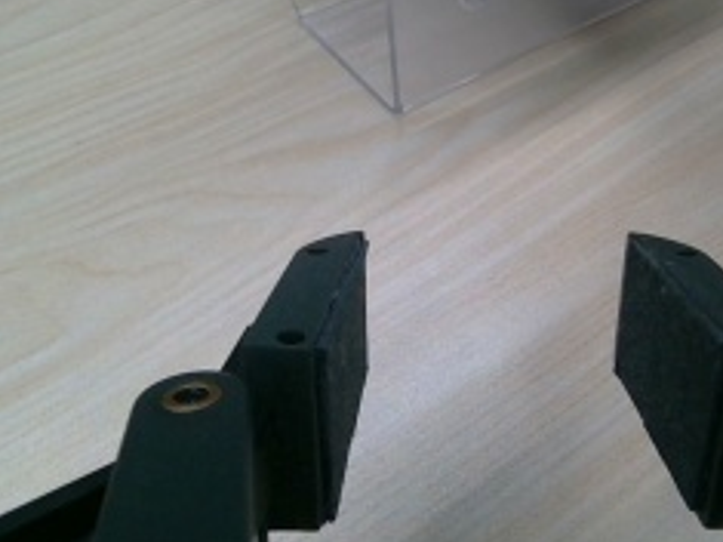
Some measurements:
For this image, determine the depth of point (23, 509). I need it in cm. 7.2cm
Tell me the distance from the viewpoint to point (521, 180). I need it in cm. 18.5cm
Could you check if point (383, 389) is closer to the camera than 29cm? Yes
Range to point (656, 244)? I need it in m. 0.099m
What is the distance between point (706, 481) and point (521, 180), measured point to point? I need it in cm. 11.9cm
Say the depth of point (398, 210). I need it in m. 0.182m
